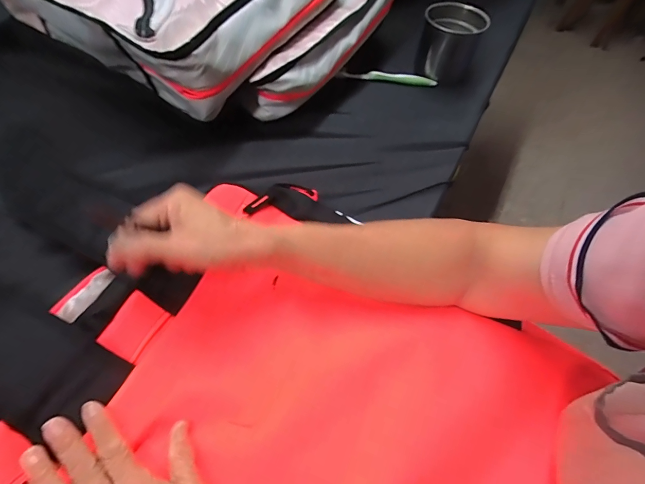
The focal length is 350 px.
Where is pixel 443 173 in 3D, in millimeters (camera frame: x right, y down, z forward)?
(173, -98, 500)

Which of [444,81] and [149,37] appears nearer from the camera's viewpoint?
[149,37]

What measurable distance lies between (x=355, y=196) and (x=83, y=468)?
38.2 cm

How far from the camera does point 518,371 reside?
342 millimetres

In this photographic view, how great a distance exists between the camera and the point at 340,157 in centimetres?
50.9

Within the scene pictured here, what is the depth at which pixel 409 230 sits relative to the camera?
334 mm

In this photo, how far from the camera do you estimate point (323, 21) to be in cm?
52.5

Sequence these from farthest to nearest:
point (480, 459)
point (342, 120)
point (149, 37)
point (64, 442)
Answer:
point (342, 120) > point (149, 37) > point (480, 459) > point (64, 442)

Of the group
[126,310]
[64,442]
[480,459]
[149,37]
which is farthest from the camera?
[149,37]

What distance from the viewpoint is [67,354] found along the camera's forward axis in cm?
31.5

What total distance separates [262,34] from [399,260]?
0.342 metres

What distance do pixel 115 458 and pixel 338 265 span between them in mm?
235

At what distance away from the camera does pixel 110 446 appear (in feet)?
0.933

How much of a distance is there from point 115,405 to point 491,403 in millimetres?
338

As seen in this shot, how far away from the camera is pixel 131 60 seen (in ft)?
1.494

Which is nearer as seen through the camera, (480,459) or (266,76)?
(480,459)

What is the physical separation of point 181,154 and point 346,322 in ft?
1.085

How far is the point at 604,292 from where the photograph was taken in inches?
9.26

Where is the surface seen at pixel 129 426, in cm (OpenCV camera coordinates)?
(-16.2, 15.5, 29.8)

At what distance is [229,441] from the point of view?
298mm

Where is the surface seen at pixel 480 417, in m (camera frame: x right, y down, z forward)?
(0.146, 0.162, 0.328)

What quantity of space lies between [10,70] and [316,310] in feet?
2.062

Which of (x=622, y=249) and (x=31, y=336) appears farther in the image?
(x=31, y=336)
